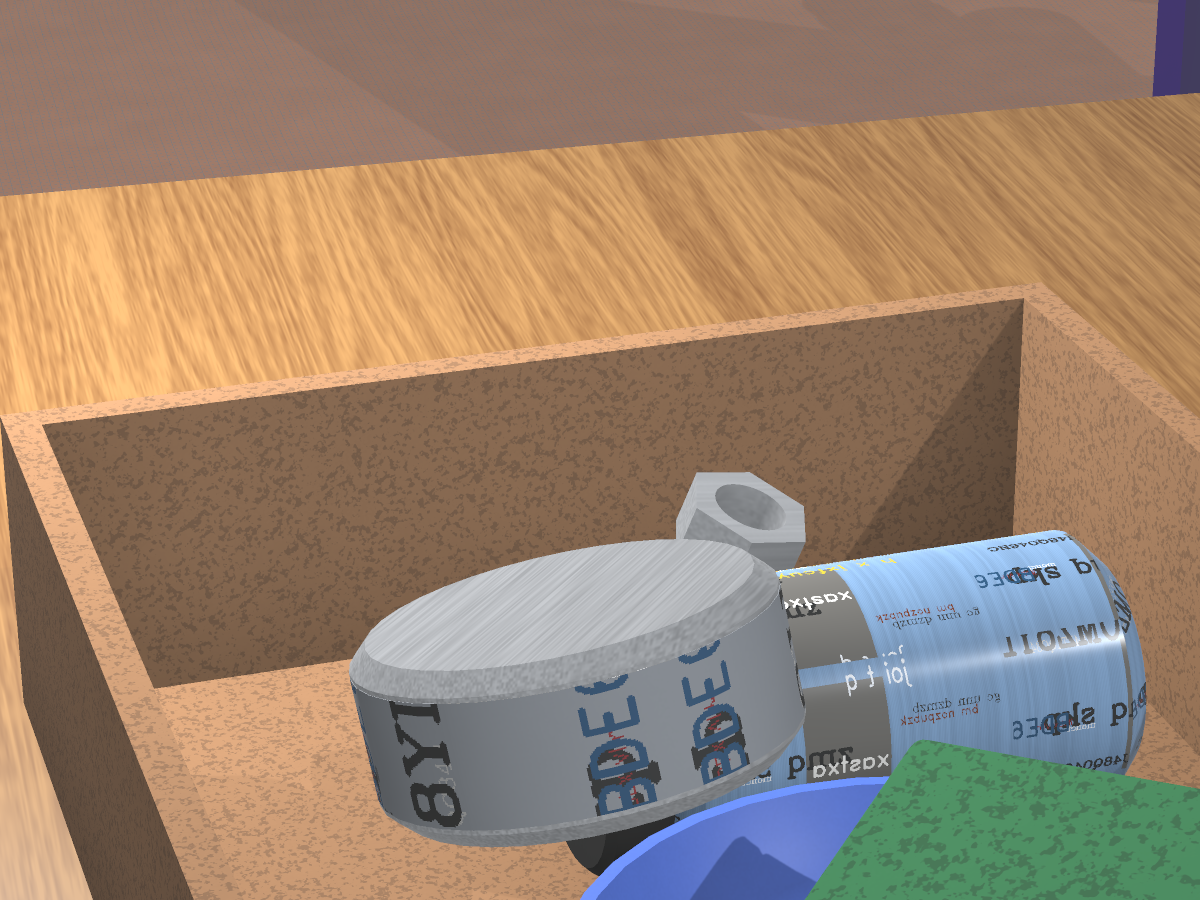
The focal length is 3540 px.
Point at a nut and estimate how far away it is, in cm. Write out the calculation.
Pixel: (744, 517)
Endpoints: (686, 497), (804, 535)
Span in pixels = sqrt((804 - 686)^2 + (535 - 497)^2) = 124 px
Real span: about 2.7 cm
Distance = focal length * real span / span in pixels = 3540 * 2.7 / 124 = 77.1 cm
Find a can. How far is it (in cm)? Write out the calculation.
Pixel: (578, 692)
Endpoints: (364, 741), (792, 646)
Span in pixels = sqrt((792 - 364)^2 + (741 - 646)^2) = 438 px
Real span: about 8.3 cm
Distance = focal length * real span / span in pixels = 3540 * 8.3 / 438 = 67.1 cm
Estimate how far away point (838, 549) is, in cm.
88.6
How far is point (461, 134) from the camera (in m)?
3.190
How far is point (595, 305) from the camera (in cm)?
107.5
